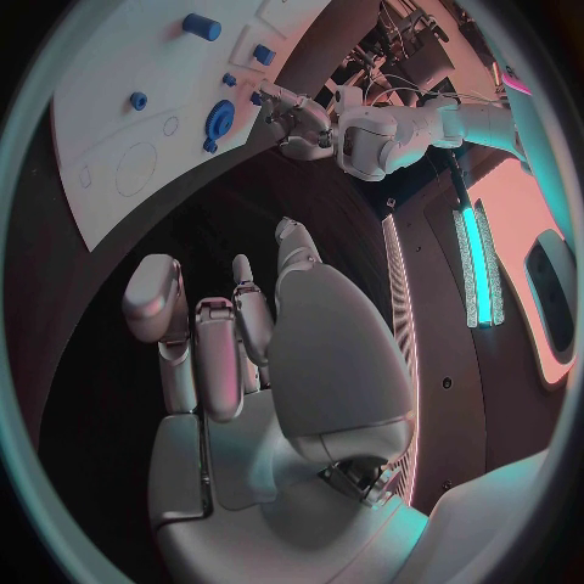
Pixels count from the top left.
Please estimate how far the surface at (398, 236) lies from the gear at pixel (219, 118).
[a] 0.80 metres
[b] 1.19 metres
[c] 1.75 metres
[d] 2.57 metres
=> d
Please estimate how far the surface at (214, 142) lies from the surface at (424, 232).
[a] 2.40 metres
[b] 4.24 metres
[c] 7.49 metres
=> a
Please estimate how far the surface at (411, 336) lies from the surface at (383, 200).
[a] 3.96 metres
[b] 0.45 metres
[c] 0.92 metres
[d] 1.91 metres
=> d
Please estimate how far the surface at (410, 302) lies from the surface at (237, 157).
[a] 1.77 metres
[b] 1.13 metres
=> a
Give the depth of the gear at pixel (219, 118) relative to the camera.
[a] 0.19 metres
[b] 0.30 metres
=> a
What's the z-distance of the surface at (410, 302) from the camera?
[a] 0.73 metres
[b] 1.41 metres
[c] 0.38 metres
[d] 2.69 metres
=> b
